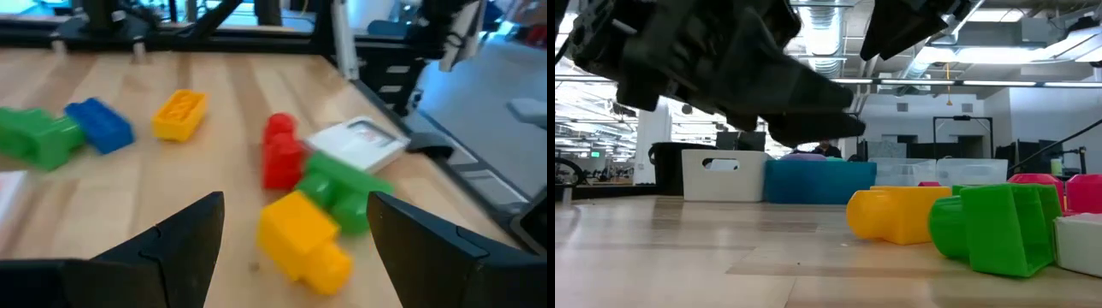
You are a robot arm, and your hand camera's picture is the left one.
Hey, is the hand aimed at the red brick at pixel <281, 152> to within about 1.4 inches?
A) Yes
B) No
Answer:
A
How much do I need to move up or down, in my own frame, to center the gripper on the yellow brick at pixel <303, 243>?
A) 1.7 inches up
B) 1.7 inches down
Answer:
B
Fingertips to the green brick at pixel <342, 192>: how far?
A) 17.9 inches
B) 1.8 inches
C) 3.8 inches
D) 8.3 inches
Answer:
C
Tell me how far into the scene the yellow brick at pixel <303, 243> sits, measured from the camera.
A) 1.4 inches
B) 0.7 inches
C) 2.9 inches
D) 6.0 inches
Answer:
D
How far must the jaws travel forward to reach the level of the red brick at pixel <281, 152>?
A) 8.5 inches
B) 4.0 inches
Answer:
B
